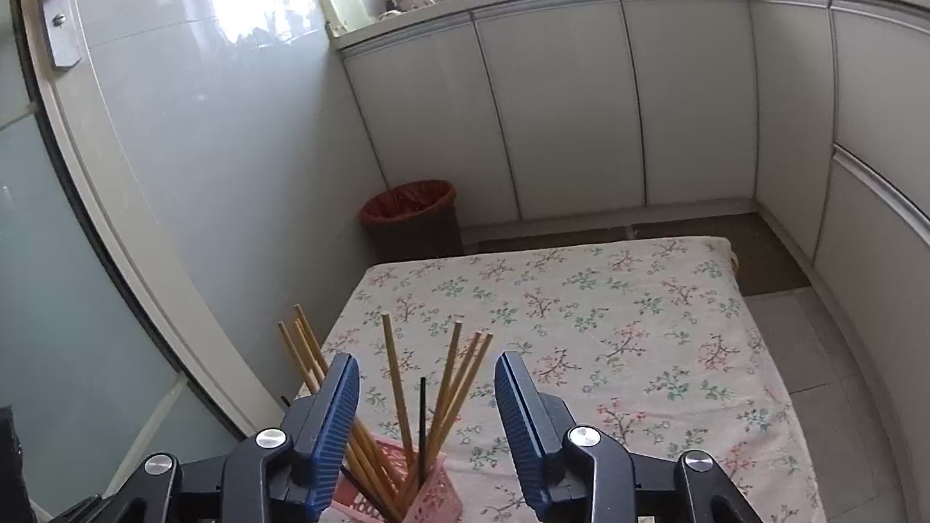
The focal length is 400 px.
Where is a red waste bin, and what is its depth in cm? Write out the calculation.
Location: (410, 221)
Opposite edges: (364, 227), (456, 216)
Apparent size = √((456 - 364)² + (227 - 216)²) = 93 px
Real size ≈ 23.6 cm
Depth = focal length × real size / apparent size = 400 × 23.6 / 93 = 101.5 cm
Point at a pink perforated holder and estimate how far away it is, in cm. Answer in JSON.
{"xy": [434, 510], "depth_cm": 27.4}
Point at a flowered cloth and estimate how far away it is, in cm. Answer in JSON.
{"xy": [641, 333], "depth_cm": 42.9}
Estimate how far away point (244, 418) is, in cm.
46.9
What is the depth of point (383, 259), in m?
1.091
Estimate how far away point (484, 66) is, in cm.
95.6
